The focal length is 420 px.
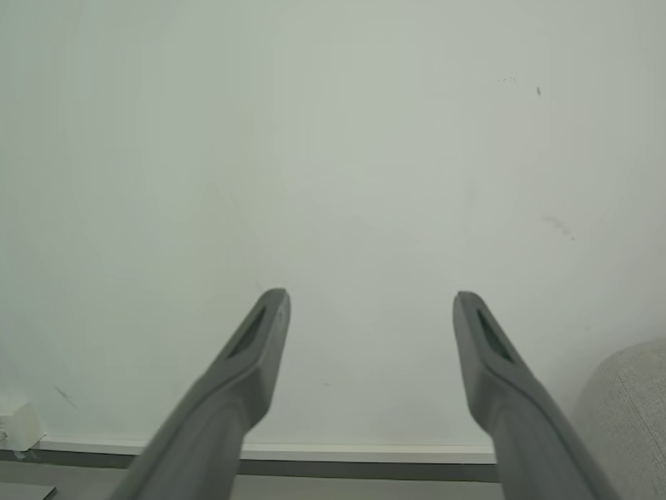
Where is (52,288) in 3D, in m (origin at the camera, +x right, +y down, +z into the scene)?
(-0.482, 0.067, 0.757)

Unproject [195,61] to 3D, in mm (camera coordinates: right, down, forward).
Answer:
(-176, -241, 568)

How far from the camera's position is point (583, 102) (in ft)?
1.50

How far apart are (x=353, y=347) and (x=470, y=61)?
0.42 m

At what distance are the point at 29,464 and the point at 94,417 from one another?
0.24 metres

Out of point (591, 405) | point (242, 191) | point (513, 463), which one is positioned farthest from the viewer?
point (242, 191)

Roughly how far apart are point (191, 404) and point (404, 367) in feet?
1.94

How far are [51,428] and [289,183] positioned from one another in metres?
0.76

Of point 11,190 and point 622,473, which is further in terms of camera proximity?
point 11,190

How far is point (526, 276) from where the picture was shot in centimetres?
53.7

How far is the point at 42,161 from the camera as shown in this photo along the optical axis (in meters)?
0.68

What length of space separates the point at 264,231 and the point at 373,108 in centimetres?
23.0

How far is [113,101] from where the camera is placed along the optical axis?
616 mm

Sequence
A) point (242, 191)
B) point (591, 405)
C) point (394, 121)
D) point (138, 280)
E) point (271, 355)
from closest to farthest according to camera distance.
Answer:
1. point (271, 355)
2. point (591, 405)
3. point (394, 121)
4. point (242, 191)
5. point (138, 280)

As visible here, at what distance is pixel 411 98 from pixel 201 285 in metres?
0.42

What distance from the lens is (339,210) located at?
57.8 centimetres

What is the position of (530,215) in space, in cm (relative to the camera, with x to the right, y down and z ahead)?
(25.1, -4.4, 51.2)

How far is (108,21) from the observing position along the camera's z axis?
1.907 ft

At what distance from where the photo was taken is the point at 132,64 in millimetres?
591

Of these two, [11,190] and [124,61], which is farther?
[11,190]

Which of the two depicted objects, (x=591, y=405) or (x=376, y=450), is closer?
(x=591, y=405)

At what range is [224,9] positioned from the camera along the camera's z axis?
0.54m

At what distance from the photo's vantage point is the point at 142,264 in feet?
2.27
